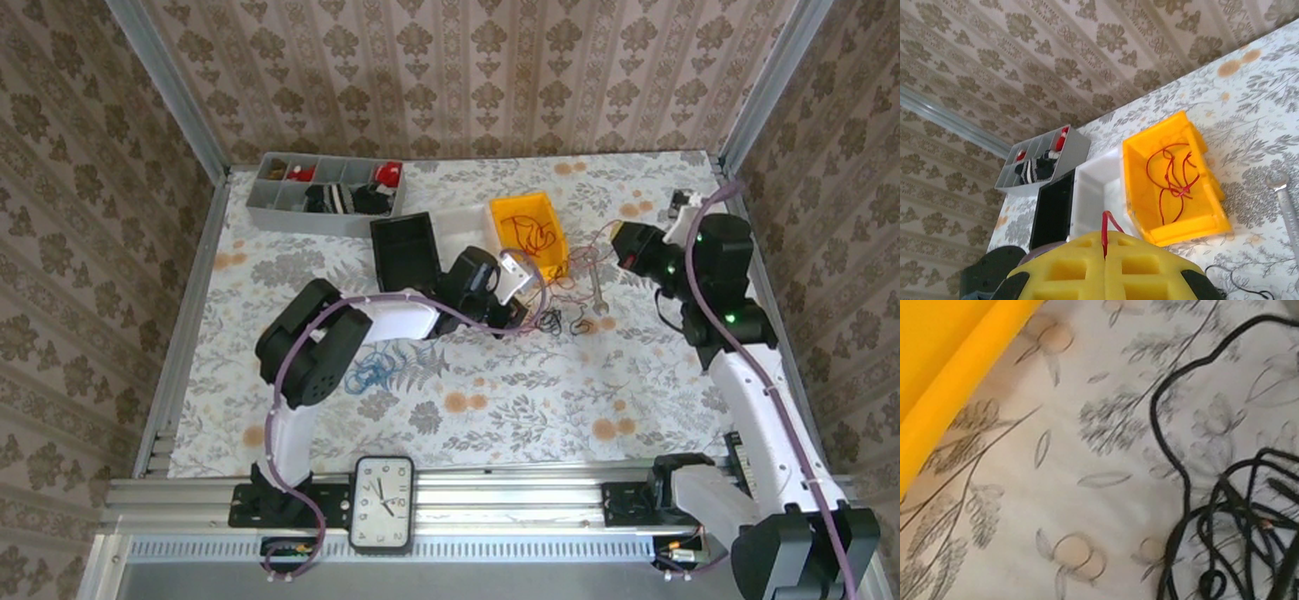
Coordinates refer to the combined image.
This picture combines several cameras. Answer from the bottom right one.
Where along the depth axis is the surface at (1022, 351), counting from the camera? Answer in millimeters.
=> 166mm.
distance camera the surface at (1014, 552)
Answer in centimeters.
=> 13.7cm.
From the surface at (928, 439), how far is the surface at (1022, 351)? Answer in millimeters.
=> 60mm.
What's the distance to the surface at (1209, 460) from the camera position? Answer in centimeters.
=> 15.5cm.
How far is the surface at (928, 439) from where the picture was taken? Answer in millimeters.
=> 113mm.
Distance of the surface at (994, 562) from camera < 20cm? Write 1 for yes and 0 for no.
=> 1
